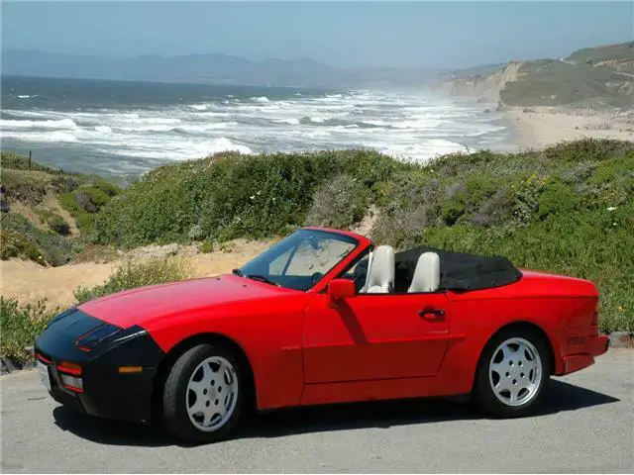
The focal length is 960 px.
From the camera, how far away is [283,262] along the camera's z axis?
7277 mm

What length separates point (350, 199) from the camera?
21188 mm

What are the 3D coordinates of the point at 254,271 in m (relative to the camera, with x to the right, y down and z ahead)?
(-0.48, 0.26, 7.36)

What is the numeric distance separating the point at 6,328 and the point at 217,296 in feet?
12.2

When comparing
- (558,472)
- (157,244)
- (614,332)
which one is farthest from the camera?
(157,244)

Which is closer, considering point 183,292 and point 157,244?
point 183,292

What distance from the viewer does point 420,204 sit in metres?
19.0

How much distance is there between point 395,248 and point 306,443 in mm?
11589

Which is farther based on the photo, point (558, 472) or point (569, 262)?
point (569, 262)

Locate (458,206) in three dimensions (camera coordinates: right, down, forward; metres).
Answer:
(2.64, -0.58, 18.02)

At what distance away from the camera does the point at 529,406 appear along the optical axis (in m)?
7.30

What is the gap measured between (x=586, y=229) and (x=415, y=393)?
8859mm

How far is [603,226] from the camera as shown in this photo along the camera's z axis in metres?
15.2

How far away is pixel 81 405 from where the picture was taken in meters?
6.12

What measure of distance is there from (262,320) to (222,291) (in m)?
0.51

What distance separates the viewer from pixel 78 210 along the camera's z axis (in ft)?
127

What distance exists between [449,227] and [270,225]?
188 inches

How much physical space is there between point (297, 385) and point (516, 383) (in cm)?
183

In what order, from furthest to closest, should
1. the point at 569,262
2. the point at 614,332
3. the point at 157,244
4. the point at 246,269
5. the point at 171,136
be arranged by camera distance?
the point at 171,136 > the point at 157,244 > the point at 569,262 > the point at 614,332 > the point at 246,269

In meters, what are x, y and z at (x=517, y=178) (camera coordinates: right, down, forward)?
(3.81, -1.12, 18.33)

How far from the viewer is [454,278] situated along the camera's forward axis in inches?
287

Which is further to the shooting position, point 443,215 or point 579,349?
point 443,215

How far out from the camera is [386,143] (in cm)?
6325
